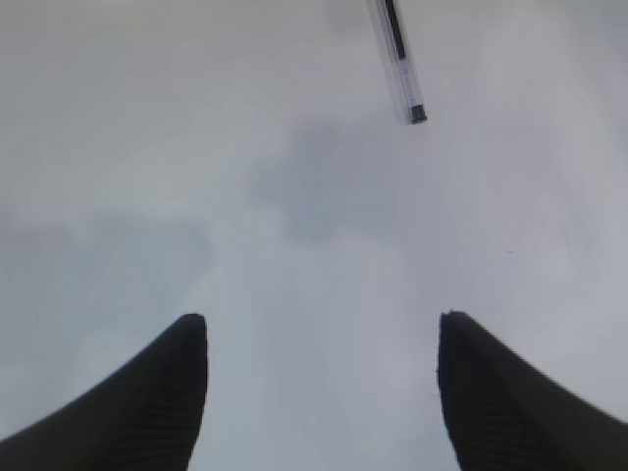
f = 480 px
### What's the distance from my viewpoint to pixel (x=465, y=371)? In mm, please.
approx. 101 mm

### What's the distance from my viewpoint to pixel (x=71, y=131)? In mm, please.
approx. 244 mm

### What's the distance from my viewpoint to pixel (x=61, y=279)? In mm, please.
approx. 237 mm

